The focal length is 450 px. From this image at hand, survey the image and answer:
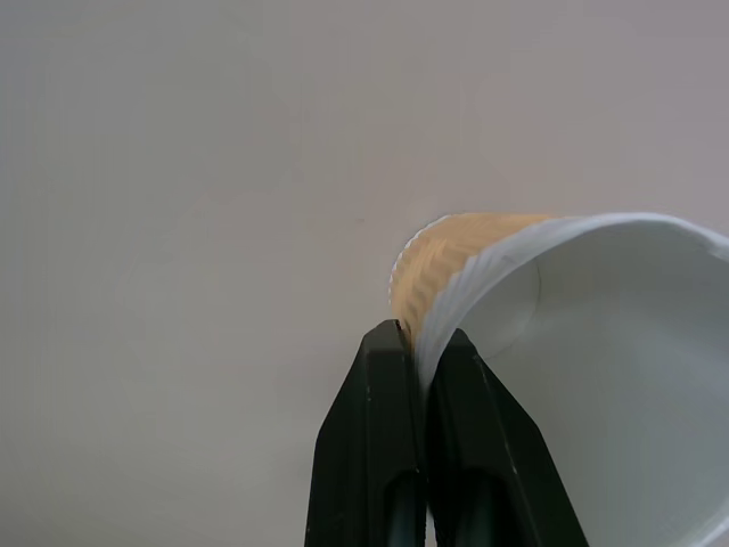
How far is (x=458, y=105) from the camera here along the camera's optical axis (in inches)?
6.04

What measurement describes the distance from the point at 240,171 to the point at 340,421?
0.109 m

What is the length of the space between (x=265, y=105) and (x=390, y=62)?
0.043m

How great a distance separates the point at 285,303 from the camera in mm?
167

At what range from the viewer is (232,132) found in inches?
5.76

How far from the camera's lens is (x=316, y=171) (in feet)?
0.503

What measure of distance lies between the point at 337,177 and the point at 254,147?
29mm

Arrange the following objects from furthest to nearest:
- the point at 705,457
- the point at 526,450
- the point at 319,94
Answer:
the point at 319,94
the point at 705,457
the point at 526,450

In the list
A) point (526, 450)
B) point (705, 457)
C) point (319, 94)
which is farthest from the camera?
point (319, 94)

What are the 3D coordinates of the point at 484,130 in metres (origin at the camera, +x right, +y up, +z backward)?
(0.045, 0.050, -0.157)

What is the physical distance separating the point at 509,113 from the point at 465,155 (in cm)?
2.1

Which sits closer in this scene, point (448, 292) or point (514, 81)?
point (448, 292)

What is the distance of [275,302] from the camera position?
16.7 centimetres

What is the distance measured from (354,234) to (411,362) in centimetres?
9.2

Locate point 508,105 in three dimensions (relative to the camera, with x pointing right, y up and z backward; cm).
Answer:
(5.3, 5.9, -15.6)

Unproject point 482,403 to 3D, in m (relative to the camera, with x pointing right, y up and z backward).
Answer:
(0.018, -0.019, -0.065)

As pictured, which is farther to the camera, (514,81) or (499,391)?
(514,81)

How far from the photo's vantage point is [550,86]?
157 mm

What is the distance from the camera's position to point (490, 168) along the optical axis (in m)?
0.161

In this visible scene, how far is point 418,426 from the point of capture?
0.066 m

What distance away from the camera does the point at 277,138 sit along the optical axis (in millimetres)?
149

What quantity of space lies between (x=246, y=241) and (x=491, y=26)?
0.361ft

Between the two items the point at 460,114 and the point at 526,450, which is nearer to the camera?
the point at 526,450
